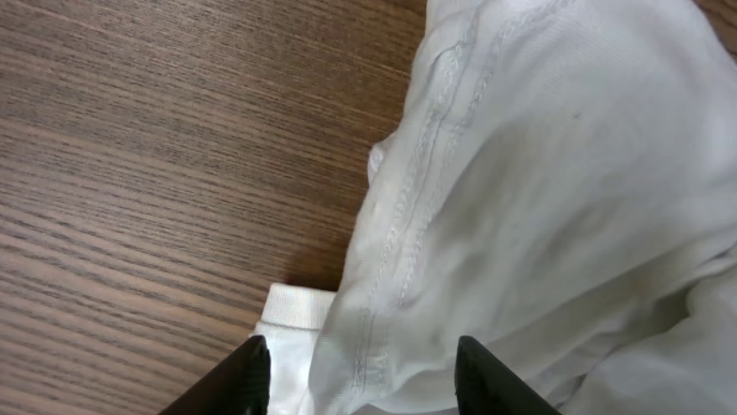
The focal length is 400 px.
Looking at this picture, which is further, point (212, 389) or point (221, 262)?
point (221, 262)

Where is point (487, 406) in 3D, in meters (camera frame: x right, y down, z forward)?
(0.021, 0.036, 0.071)

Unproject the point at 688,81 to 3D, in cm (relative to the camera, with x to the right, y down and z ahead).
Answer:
(9.7, -3.9, 12.3)

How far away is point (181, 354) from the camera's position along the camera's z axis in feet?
0.52

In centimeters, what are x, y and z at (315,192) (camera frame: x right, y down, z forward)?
(-1.8, -0.5, 13.7)

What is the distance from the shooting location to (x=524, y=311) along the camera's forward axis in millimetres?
144

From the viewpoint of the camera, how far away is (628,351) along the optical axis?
0.14m

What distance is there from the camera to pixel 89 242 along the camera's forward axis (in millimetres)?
141

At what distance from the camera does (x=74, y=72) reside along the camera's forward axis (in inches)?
4.80

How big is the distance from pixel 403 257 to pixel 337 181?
33 mm

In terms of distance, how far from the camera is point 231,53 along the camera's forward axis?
0.12 metres

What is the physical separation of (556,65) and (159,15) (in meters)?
0.12

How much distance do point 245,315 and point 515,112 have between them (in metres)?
0.12

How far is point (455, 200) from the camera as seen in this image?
0.429 feet

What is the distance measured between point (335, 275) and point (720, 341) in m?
0.14

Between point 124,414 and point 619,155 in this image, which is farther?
point 124,414

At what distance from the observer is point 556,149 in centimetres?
12.8

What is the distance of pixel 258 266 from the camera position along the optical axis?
0.479 ft

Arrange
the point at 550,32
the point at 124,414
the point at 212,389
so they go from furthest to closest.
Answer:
1. the point at 124,414
2. the point at 550,32
3. the point at 212,389

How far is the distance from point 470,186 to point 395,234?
0.03 meters

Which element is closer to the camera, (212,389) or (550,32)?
(212,389)

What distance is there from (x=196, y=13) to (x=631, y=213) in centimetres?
15.2

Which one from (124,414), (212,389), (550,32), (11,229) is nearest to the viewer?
(212,389)
